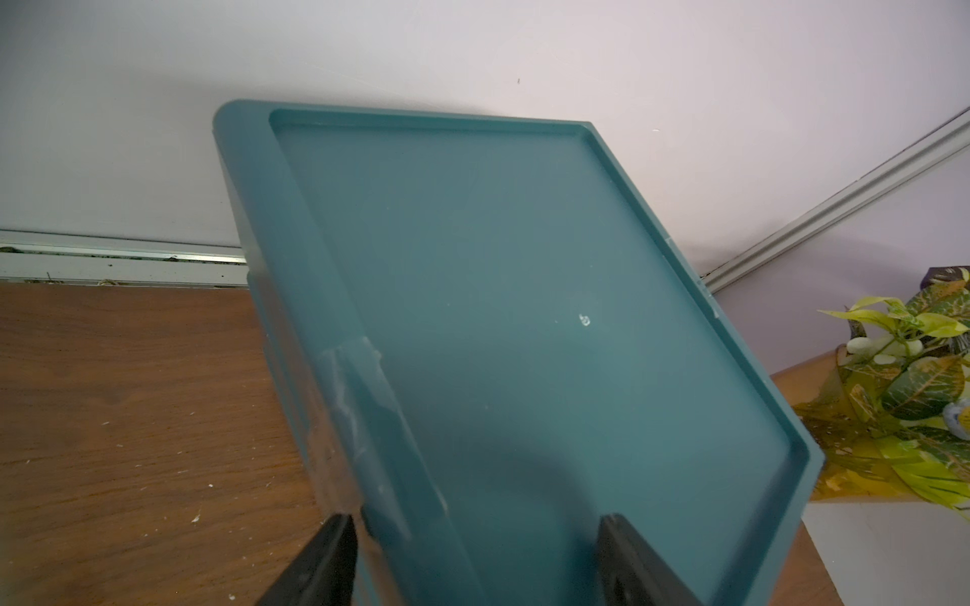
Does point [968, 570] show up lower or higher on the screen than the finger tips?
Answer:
lower
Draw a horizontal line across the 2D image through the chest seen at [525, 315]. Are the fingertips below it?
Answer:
yes
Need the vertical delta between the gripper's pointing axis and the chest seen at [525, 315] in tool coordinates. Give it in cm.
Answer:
3.1 cm up
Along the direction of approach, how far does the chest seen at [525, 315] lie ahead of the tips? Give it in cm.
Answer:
5.1 cm
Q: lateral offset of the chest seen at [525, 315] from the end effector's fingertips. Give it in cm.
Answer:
1.5 cm right
